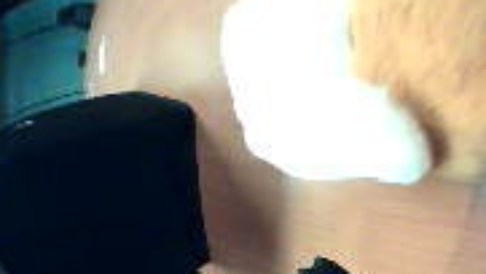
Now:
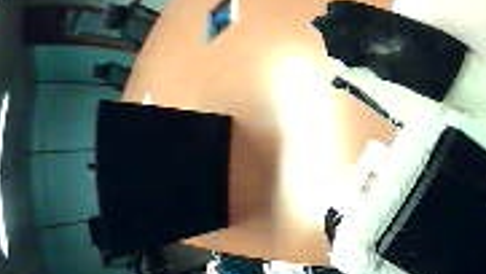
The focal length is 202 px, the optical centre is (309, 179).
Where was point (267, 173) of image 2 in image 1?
[261, 234]
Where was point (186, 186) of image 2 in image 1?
[136, 246]
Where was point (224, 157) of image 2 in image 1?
[186, 181]
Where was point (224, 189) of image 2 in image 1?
[194, 223]
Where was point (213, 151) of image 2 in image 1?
[165, 181]
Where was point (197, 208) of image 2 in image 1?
[160, 261]
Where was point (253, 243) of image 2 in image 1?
out of view
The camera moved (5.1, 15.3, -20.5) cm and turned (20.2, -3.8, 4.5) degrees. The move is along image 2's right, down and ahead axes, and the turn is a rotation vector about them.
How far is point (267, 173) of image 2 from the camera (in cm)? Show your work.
In image 1: (261, 234)
Lens distortion: small
With the camera's turn undone = (261, 234) rotated by (-20.2, 3.8, -4.5) degrees = (276, 325)
Parallax in y = 325 − 173 = 152 px
Pixels from centre = 325 − 179 = 146 px
Depth = (focal length × move down − pixels from centre × move ahead) ÷ parallax = (202 × 15.3 − 146 × (-20.5)) ÷ 152 = (3090.6 − (-2993)) ÷ 152 = 6083.6 ÷ 152 = 40.0 cm
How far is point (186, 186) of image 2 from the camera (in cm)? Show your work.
In image 1: (136, 246)
Lens distortion: too large to triangulate
Depth by eye ≈ 37.4 cm
